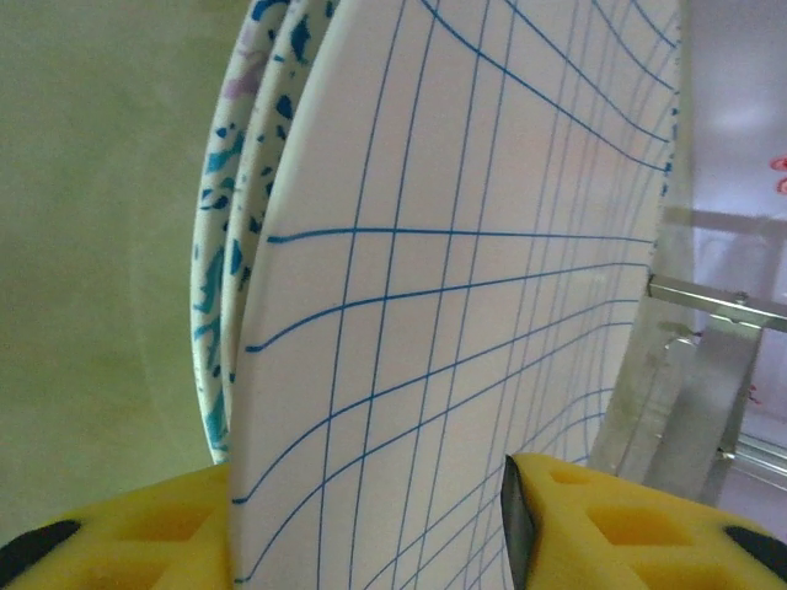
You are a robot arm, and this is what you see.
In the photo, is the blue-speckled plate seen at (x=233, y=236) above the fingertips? yes
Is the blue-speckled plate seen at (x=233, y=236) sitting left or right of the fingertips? left
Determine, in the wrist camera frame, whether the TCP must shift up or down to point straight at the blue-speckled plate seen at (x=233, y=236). up
